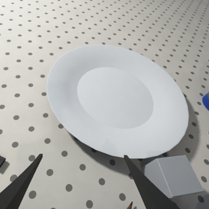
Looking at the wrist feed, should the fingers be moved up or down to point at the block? down
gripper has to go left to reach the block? nope
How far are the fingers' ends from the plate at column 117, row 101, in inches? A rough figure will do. 6
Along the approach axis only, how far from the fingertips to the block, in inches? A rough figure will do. 1
